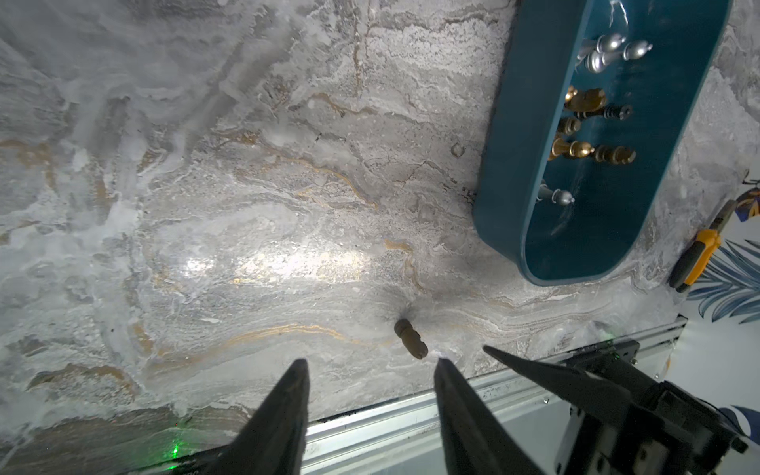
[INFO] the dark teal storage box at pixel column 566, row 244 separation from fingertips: 27.4 centimeters.
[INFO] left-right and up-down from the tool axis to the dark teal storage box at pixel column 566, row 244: 20.2 centimeters right, 5.6 centimeters down.
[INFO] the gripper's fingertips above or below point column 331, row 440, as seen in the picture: Above.
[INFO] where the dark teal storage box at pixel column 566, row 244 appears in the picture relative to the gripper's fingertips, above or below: Above.
